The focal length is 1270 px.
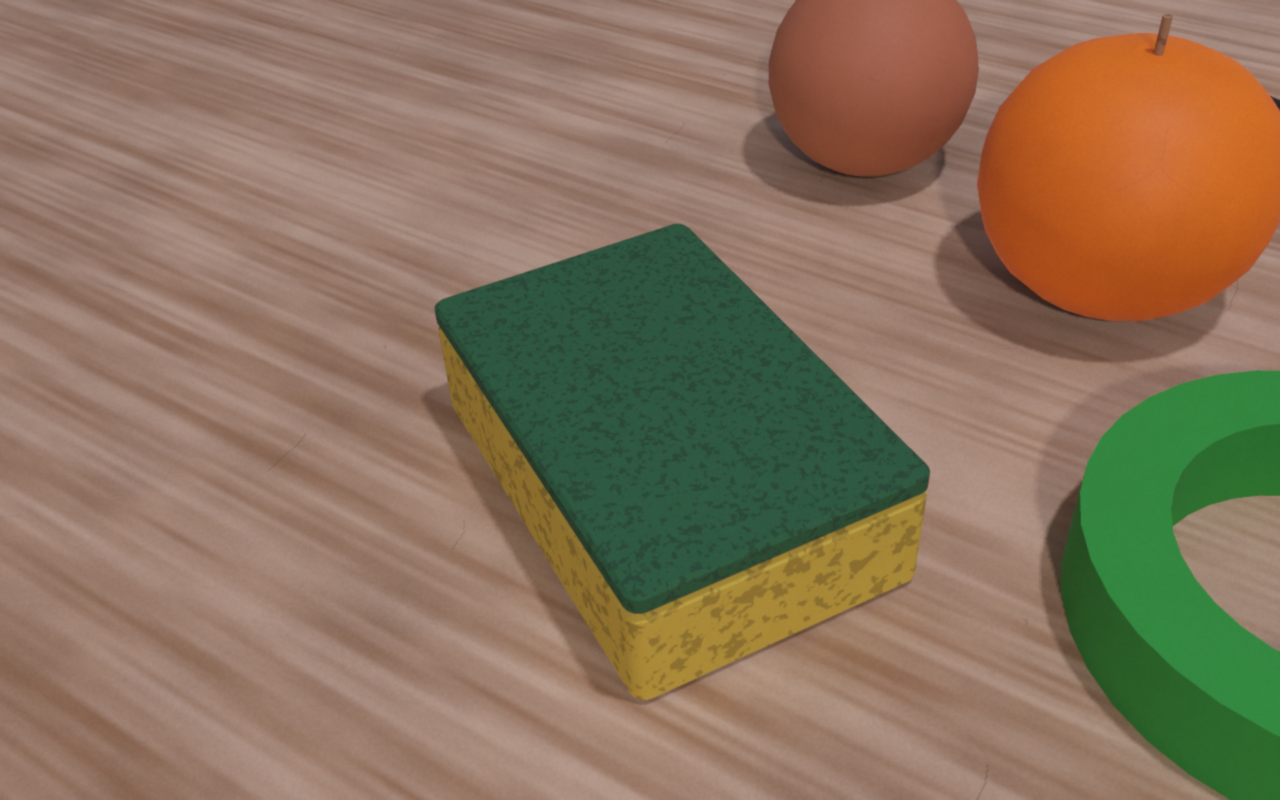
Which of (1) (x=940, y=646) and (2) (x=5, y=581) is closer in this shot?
(1) (x=940, y=646)

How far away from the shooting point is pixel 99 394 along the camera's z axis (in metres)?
0.36

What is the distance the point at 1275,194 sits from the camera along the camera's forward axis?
0.32 metres

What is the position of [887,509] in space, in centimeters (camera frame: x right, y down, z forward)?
(5.3, 2.3, 27.1)

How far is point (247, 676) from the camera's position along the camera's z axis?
11.04 inches

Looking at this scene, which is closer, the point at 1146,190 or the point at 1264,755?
the point at 1264,755

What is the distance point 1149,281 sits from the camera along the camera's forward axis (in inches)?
12.77

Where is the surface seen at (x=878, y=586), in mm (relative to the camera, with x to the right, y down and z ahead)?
(54, 42, 285)

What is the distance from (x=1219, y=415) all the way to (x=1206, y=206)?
5.4 centimetres

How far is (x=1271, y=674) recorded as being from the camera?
0.791ft

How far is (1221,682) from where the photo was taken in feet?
0.79

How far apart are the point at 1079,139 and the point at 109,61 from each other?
387mm

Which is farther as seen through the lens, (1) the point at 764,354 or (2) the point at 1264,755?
(1) the point at 764,354

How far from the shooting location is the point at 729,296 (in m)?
0.32

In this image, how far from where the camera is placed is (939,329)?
0.36 m

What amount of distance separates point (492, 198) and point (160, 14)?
22.2cm

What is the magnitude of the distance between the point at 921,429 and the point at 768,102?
0.18 meters
